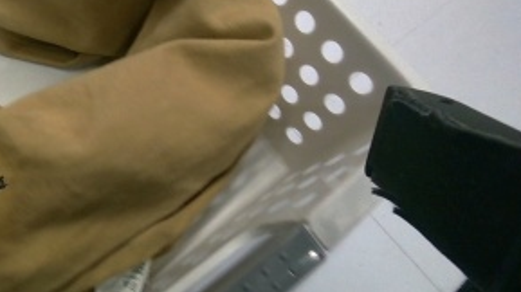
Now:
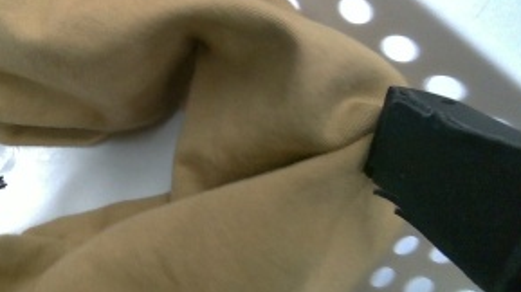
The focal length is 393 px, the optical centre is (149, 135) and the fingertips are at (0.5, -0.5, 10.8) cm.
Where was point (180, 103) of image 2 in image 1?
[135, 37]
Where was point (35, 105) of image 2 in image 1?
[31, 15]
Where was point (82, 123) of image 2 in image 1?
[65, 39]
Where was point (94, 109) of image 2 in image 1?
[72, 20]
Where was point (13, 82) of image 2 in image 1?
out of view
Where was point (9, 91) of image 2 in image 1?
[16, 2]
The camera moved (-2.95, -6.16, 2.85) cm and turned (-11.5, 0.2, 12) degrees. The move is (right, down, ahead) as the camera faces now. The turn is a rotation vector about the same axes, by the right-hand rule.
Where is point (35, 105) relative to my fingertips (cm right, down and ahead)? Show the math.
Match in image 1: (31, 15)
Lens distortion: small
Without the rotation = (31, 15) rotated by (11.5, -0.2, -12) degrees = (-13, -47)
Parallax in y = -47 − 105 = -152 px
Pixels from centre = -47 − 135 = -182 px
Depth = (focal length × move down − pixels from centre × move ahead) / parallax = (393 × (-6.16) − (-182) × 2.85) / (-152) = (-2420.88 − (-518.7)) / (-152) = -1902.18 / (-152) = 12.5 cm
Right of the camera = (x − centre x) × depth / focal length = (35 − 149) × 12.5 / 393 = -3.6 cm
Down from the camera = (y − centre y) × depth / focal length = (105 − 135) × 12.5 / 393 = -1.0 cm
Offset = (right, down, depth) − fingertips = (-3.6, -1.0, 12.5) − (0.5, -0.5, 10.8) = (-4.1, -0.5, 1.7) cm
Would the fingertips close on that exact spot? no
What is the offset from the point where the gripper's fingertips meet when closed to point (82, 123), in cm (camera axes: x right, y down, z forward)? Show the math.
Match in image 1: (65, 39)
Lens distortion: small
Without the rotation = (65, 39) rotated by (11.5, -0.2, -12) degrees = (30, -28)
Parallax in y = -28 − 123 = -151 px
Pixels from centre = -28 − 135 = -163 px
Depth = (focal length × move down − pixels from centre × move ahead) / parallax = (393 × (-6.16) − (-163) × 2.85) / (-151) = (-2420.88 − (-464.55)) / (-151) = -1956.33 / (-151) = 13.0 cm
Right of the camera = (x − centre x) × depth / focal length = (82 − 149) × 13.0 / 393 = -2.2 cm
Down from the camera = (y − centre y) × depth / focal length = (123 − 135) × 13.0 / 393 = -0.4 cm
Offset = (right, down, depth) − fingertips = (-2.2, -0.4, 13.0) − (0.5, -0.5, 10.8) = (-2.7, 0.1, 2.2) cm
Would the fingertips close on that exact spot? no
